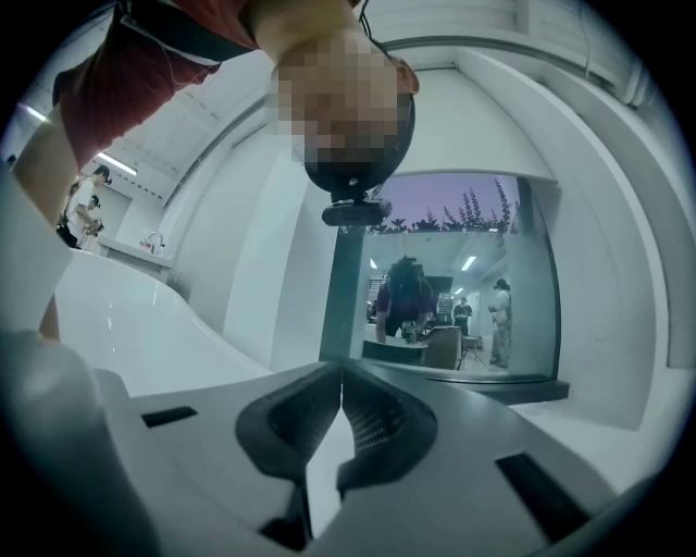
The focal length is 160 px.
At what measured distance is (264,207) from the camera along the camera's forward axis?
43.5 centimetres

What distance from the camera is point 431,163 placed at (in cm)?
42.2

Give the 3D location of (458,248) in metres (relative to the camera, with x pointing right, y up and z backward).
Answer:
(0.464, 0.126, -0.589)

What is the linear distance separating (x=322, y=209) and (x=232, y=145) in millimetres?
2318

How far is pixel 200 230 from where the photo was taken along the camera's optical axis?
1.198 m

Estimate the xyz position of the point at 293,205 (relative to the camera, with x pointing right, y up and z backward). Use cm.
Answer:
(-13.2, 19.0, -38.8)

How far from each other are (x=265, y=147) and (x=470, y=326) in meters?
1.820

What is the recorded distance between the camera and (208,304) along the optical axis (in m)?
0.890

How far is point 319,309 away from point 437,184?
0.655 m

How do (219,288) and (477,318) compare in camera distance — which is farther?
(219,288)

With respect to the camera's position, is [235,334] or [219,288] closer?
[235,334]

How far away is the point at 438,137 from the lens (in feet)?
1.442

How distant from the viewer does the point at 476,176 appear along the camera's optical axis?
0.479 m

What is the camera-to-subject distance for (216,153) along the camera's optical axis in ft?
4.578

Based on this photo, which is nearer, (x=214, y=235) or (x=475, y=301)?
(x=475, y=301)

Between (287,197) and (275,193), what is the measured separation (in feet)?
0.220

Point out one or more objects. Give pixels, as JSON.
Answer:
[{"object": "glass window", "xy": [446, 282]}]

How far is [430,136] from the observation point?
1.493ft
